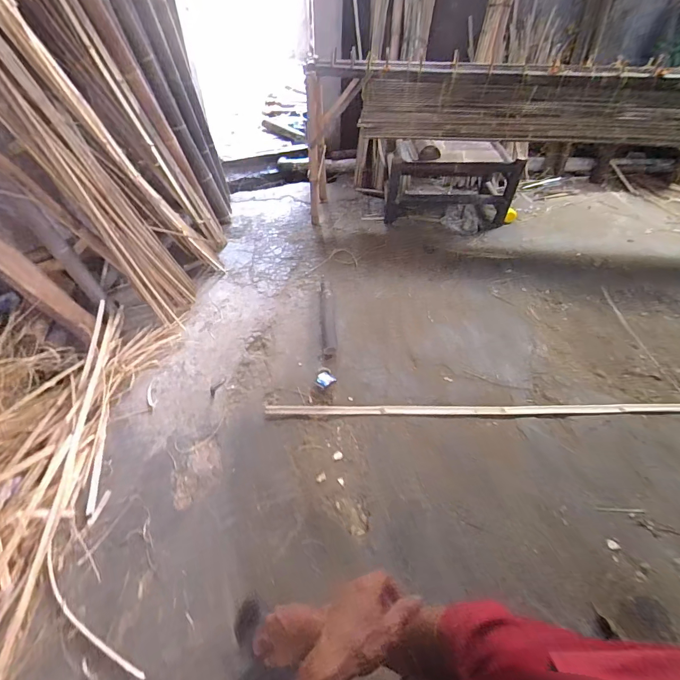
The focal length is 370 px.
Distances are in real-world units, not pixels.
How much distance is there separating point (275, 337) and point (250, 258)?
2.246 feet

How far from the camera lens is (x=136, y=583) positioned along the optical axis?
1.124 metres

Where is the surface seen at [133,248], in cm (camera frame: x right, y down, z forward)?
(-97.0, -43.2, 165.5)

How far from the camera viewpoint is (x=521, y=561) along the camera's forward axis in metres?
1.215

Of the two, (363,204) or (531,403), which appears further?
(363,204)

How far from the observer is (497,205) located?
241.8cm

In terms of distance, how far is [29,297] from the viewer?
1.428m

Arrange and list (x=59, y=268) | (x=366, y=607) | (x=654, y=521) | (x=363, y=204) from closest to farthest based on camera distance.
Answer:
(x=366, y=607)
(x=654, y=521)
(x=59, y=268)
(x=363, y=204)

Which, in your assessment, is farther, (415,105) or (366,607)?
(415,105)

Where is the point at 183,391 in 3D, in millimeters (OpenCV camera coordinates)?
(-689, 219, 1588)

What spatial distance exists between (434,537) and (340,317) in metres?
1.072

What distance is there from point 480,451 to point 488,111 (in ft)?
5.865

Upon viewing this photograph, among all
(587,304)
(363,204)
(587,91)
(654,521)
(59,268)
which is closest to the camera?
(654,521)

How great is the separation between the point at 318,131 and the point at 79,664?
97.08 inches

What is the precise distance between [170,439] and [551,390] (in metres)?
1.625

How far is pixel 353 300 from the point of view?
1.879m

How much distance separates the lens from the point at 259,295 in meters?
1.993

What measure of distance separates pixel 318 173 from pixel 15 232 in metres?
1.644

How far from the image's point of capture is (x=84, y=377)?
1498 mm

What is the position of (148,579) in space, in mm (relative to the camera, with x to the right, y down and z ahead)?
(-585, 725, 1132)

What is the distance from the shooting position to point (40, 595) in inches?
42.36

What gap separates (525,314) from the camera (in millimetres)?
1941

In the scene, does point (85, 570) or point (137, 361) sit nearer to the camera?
point (85, 570)
